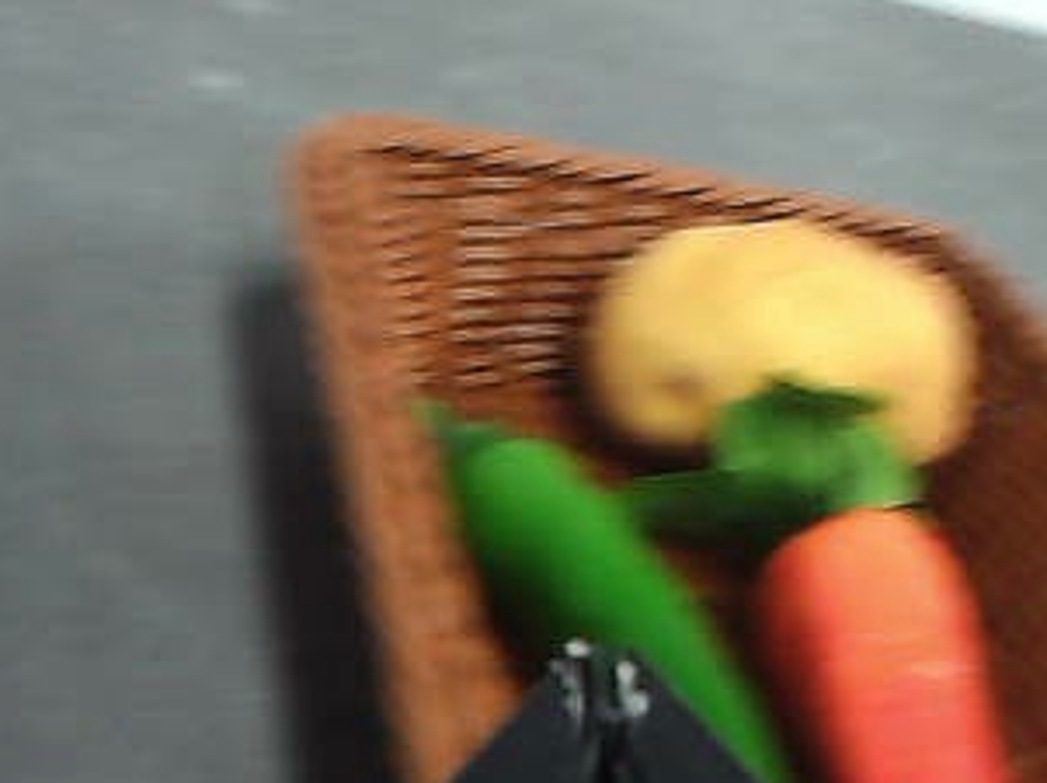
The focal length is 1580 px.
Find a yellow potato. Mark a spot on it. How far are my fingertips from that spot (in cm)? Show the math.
Where the fingertips would meet: at (603, 704), depth ≈ 13.3 cm
Yellow potato: at (721, 311), depth ≈ 35.1 cm
Forward = object depth - fingertip depth = 35.1 - 13.3 = 21.8 cm
Right of the fingertips ≈ 2.6 cm
Down from the fingertips ≈ -4.3 cm
Total distance = sqrt(forward^2 + right^2 + down^2) = sqrt(21.8^2 + 2.6^2 + (-4.3)^2) = 22.4 cm
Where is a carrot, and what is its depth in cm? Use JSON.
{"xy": [867, 617], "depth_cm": 29.9}
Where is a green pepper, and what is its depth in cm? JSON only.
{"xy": [565, 558], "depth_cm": 29.3}
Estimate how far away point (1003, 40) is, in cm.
88.5
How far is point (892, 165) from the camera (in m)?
0.653
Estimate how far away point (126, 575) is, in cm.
30.7
